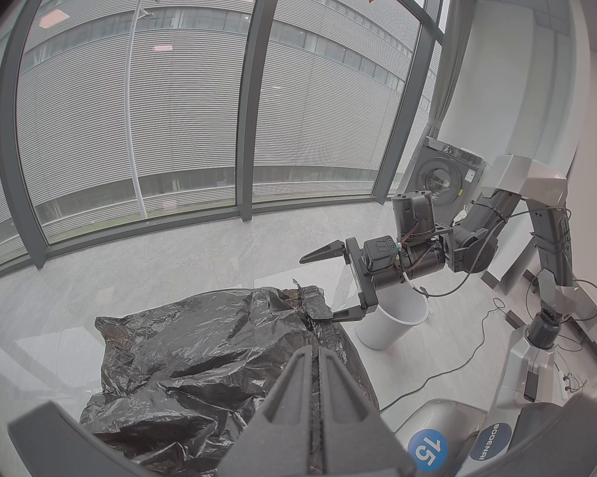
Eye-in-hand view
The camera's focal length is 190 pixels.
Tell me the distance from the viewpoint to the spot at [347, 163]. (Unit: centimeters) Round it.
Approximately 165 centimeters.
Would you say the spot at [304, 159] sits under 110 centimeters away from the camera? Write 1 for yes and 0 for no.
0
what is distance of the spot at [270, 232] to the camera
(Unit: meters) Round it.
1.25 meters or so.
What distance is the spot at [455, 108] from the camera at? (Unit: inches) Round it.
The camera is 57 inches from the spot at [455, 108].
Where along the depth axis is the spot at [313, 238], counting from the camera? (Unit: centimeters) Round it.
Roughly 126 centimeters from the viewpoint.
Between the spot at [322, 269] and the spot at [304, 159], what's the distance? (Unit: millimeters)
The distance is about 869 millimeters.
